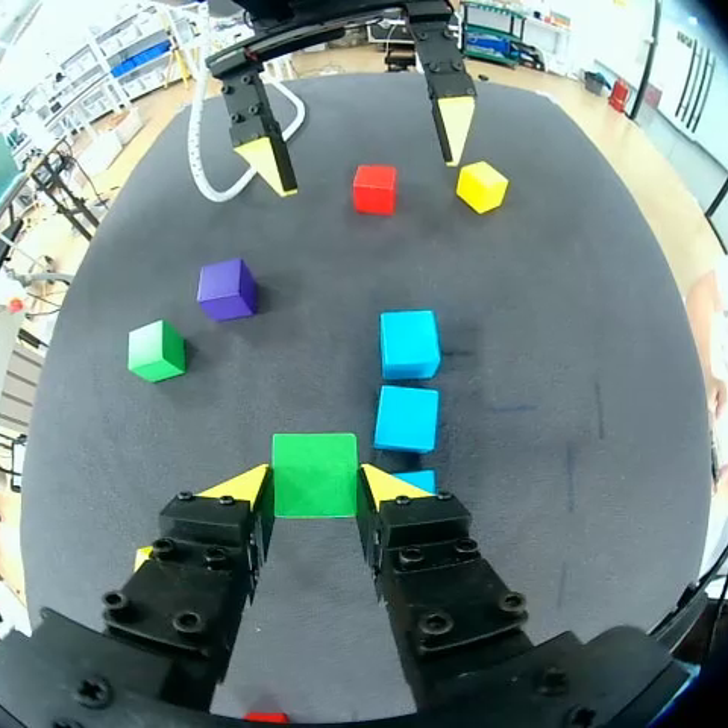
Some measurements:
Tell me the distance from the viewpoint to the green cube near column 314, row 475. 9.7 centimeters
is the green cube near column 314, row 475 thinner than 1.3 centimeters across No
